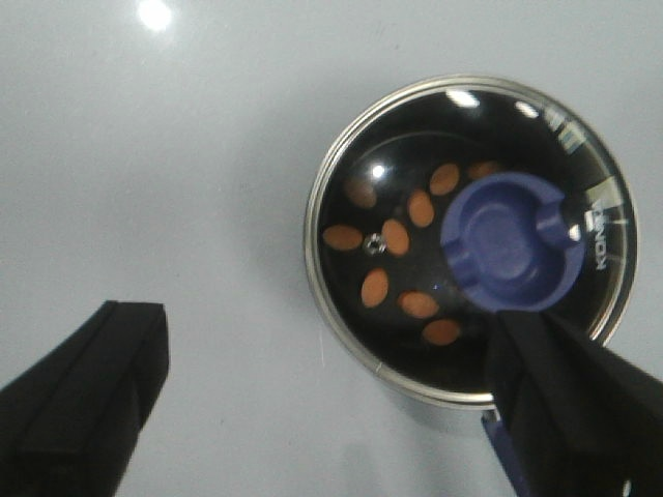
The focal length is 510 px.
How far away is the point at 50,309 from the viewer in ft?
1.079

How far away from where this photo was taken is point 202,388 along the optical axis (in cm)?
33.4

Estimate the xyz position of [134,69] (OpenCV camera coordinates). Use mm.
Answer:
(-129, -102, 335)

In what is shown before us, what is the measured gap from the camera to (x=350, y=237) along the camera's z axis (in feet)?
1.093

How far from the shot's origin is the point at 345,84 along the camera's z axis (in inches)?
13.53

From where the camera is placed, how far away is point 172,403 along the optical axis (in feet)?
1.091

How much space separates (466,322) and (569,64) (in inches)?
7.51

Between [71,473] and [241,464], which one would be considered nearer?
[71,473]

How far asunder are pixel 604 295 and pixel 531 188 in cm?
9.6

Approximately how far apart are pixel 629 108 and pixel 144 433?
0.392 m

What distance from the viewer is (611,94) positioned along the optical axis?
1.170 ft

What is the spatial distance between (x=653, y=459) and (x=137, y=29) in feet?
1.157

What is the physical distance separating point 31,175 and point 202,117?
114 millimetres

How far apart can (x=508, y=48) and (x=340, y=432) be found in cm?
28.3

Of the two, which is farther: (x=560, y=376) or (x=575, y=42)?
(x=575, y=42)

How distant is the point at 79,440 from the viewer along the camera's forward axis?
73mm

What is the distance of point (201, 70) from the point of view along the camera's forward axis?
33.7 cm

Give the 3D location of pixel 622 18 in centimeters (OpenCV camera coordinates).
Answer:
(20.1, -14.5, 35.8)

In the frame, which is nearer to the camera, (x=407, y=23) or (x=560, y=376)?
(x=560, y=376)

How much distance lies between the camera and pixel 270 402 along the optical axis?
337 millimetres

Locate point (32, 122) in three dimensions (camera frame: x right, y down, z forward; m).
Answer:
(-0.192, -0.067, 0.330)
